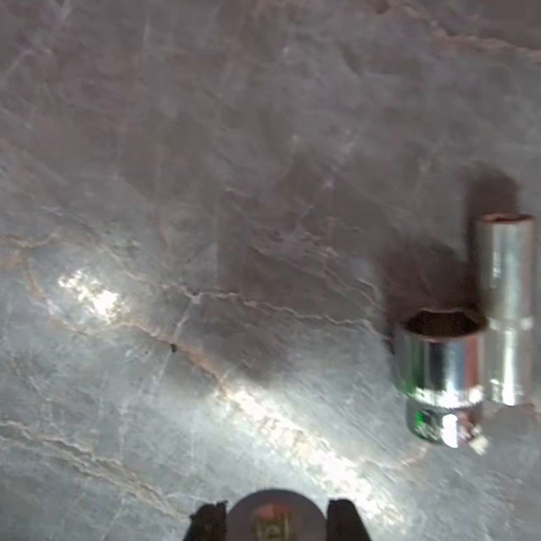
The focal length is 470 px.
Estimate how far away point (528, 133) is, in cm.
12.7
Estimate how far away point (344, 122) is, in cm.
12.5
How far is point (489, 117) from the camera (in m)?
0.126
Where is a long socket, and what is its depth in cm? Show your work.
Pixel: (503, 231)
Endpoints: (505, 213), (505, 405)
Size in the image = 405 - 213 = 192 px
Actual size ≈ 5.0 cm
Distance = focal length · actual size / size in the image = 470 · 5.0 / 192 = 12.2 cm
